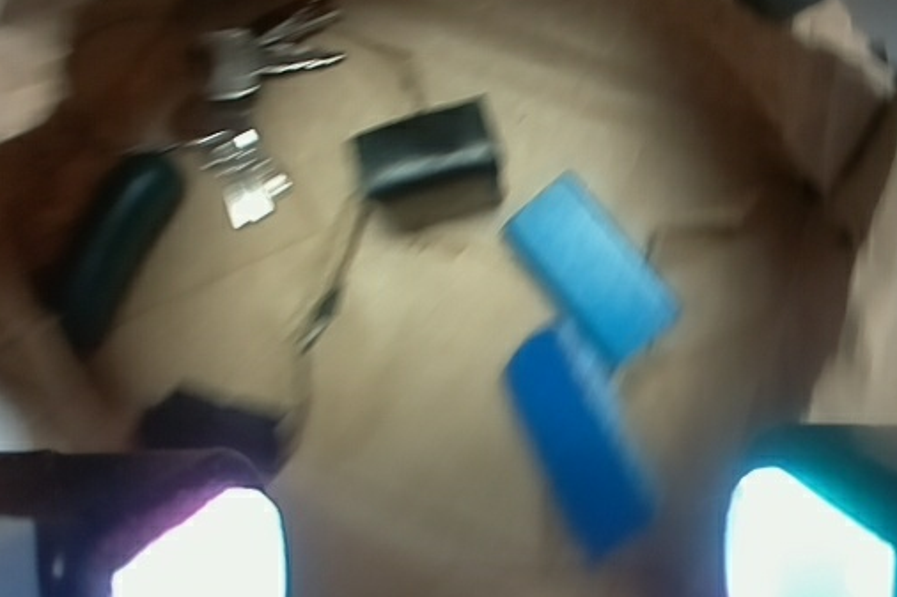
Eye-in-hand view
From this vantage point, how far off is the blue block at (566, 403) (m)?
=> 0.209 m
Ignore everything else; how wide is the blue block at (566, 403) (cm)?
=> 3.2 cm
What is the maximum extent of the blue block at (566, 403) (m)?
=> 0.079 m
